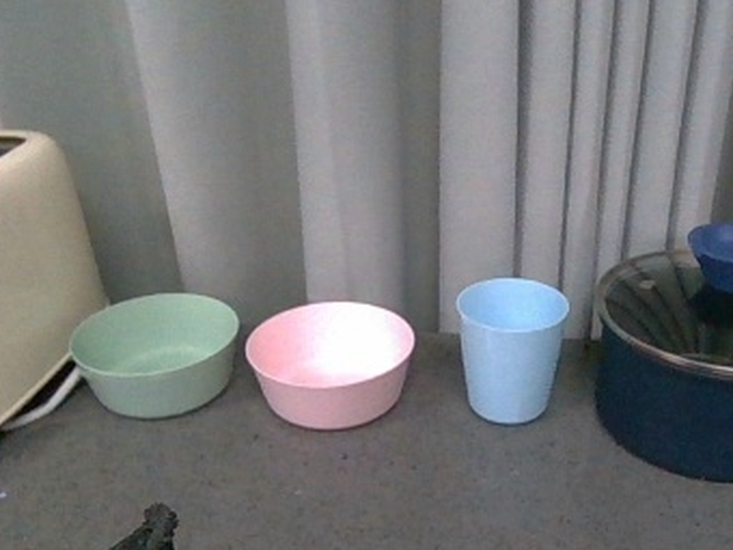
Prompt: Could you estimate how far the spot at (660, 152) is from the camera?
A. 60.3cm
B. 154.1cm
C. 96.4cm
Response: A

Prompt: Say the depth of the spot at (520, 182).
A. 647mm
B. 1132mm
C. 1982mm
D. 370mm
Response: A

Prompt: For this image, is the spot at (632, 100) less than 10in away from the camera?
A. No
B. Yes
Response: A

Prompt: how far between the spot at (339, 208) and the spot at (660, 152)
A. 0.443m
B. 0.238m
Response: B

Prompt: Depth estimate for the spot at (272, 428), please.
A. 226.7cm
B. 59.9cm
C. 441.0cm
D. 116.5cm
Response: B

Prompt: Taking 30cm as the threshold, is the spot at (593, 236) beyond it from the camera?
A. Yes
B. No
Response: A

